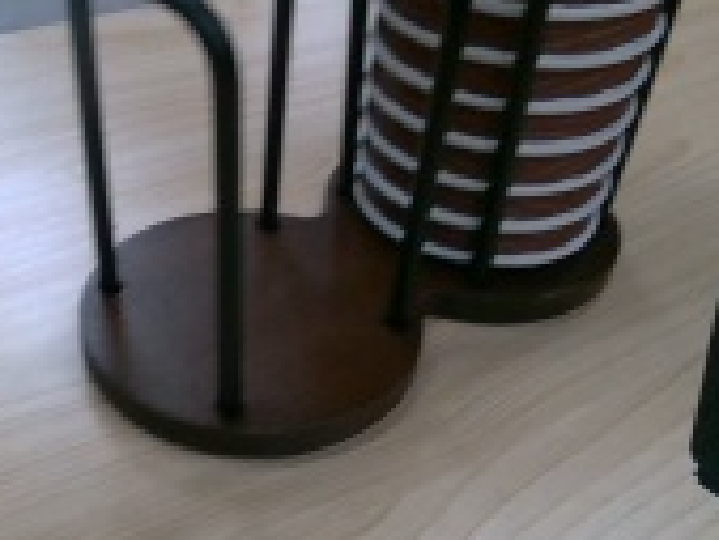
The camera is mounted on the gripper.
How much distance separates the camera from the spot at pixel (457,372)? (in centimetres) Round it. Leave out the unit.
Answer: 30
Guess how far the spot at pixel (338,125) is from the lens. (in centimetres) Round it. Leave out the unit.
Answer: 42
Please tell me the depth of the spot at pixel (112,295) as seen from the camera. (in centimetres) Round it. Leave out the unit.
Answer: 29
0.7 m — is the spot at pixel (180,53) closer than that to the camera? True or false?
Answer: True.
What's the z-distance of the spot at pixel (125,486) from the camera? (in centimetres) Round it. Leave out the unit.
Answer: 24
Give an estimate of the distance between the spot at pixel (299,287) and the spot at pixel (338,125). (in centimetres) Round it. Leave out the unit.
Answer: 14
